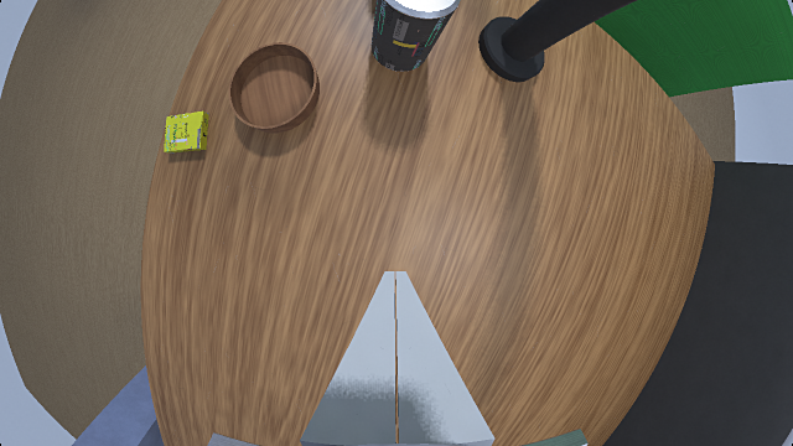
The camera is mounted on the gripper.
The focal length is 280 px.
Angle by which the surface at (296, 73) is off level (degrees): 0
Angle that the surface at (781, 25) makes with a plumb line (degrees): 0
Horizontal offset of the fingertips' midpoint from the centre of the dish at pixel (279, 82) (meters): 0.189
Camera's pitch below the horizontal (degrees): 79
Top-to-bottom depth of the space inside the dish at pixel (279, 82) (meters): 0.028
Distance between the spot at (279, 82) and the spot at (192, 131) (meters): 0.115
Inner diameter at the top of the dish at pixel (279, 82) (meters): 0.091
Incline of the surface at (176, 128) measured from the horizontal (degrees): 0
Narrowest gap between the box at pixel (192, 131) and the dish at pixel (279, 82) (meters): 0.043
